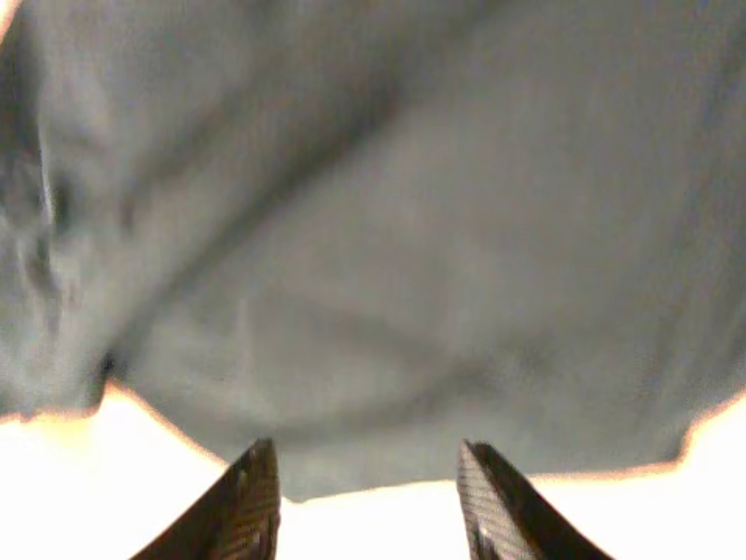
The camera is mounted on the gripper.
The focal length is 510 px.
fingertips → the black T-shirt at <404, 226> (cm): 11.8
